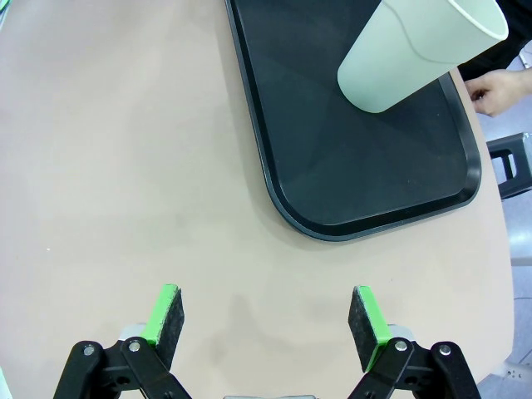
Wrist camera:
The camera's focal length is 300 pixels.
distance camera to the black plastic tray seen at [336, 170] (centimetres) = 26
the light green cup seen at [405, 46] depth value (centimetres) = 18
